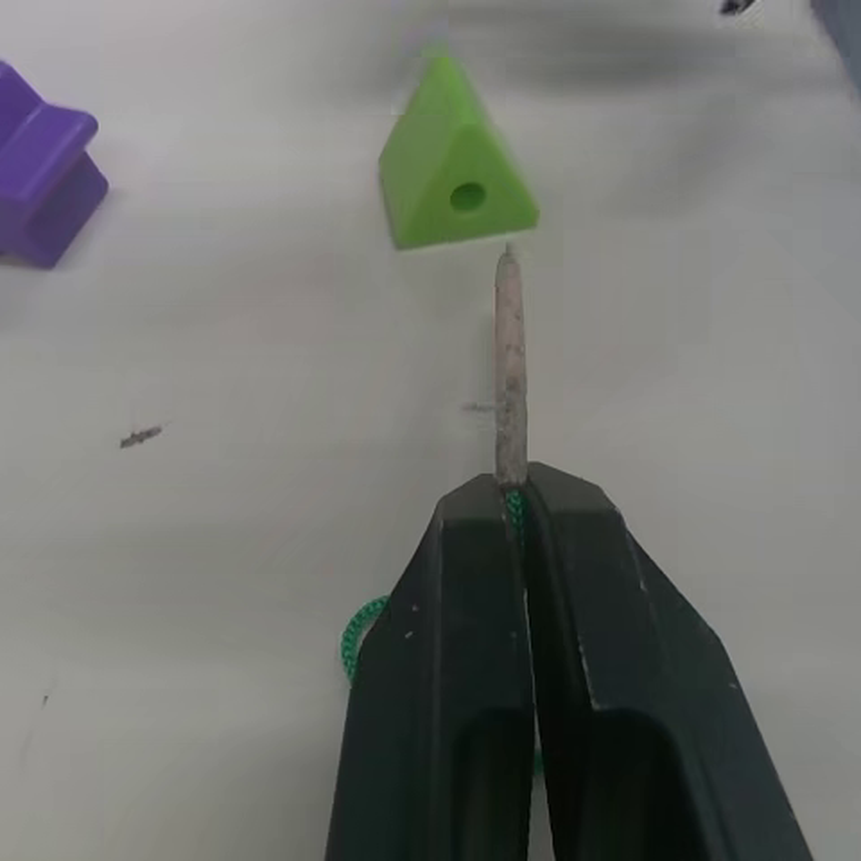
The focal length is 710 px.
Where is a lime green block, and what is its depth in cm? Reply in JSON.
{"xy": [454, 187], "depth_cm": 14.0}
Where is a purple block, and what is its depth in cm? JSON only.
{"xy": [4, 169], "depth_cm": 13.9}
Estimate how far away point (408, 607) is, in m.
0.069
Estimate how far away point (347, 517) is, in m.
0.116
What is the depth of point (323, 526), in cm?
11.5
